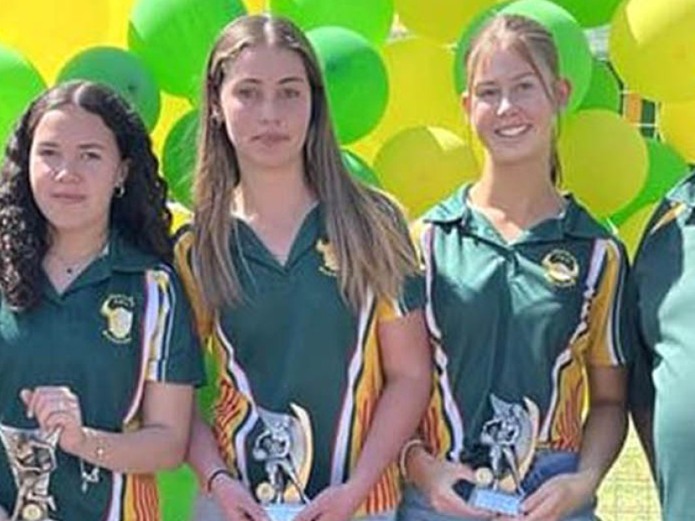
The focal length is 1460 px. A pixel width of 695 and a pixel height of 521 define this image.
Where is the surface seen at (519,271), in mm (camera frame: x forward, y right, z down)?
(2731, 321, 21)

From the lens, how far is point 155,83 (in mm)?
3220

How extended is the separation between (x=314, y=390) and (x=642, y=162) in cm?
107

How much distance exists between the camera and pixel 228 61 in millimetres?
2714

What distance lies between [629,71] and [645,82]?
52 millimetres

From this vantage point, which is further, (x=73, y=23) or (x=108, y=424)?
(x=73, y=23)

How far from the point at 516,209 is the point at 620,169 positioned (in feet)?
1.83

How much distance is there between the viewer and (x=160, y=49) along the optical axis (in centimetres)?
322

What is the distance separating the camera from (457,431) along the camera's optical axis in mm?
2757

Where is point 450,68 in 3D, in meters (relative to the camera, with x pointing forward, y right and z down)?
(3.55, 0.25, -0.46)

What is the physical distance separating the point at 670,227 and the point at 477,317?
39 centimetres

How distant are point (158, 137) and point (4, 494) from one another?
42.7 inches

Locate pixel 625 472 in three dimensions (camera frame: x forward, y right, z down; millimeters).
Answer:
(7678, 1460, 1118)

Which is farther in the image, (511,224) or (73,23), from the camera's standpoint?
(73,23)

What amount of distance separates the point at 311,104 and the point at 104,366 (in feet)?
2.04

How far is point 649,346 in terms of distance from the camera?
2726mm

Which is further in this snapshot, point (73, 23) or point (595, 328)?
point (73, 23)

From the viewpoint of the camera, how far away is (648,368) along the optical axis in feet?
9.20

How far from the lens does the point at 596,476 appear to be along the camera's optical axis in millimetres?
2745

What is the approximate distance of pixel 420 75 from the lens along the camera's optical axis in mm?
3527

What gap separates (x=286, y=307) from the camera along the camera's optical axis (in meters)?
2.67
